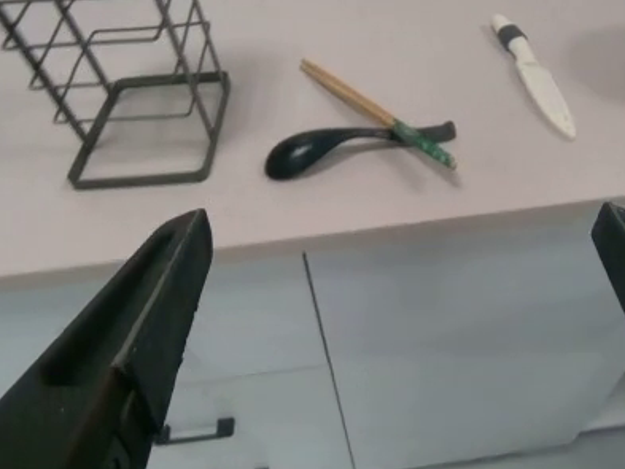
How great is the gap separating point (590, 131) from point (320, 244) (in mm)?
257

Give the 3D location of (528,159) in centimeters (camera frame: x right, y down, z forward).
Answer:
(17.9, -6.2, 41.4)

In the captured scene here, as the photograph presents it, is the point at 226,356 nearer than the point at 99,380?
No

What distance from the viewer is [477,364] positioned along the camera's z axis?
0.60 meters

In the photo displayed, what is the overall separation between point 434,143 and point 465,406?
0.45 m

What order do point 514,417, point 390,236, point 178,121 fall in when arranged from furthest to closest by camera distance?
point 514,417 > point 178,121 > point 390,236

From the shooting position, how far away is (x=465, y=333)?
541 millimetres

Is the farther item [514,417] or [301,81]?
[514,417]

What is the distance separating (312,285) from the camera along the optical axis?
1.489ft

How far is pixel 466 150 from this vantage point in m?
0.43

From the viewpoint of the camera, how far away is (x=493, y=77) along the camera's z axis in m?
0.51

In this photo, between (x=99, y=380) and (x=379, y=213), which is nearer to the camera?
(x=99, y=380)

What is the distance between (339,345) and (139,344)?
46.7 centimetres

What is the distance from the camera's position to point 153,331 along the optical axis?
9.5 centimetres

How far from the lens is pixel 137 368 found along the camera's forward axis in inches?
3.44

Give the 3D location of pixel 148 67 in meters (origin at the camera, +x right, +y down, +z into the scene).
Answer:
(-0.171, -0.178, 0.577)

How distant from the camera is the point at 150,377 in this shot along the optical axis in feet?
0.30

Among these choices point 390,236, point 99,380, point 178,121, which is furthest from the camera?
point 178,121

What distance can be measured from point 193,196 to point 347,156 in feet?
0.43

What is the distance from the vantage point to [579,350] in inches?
23.52

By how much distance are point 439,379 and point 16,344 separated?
450 mm

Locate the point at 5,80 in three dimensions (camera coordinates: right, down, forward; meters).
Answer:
(-0.329, -0.167, 0.601)

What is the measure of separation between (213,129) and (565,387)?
0.57m
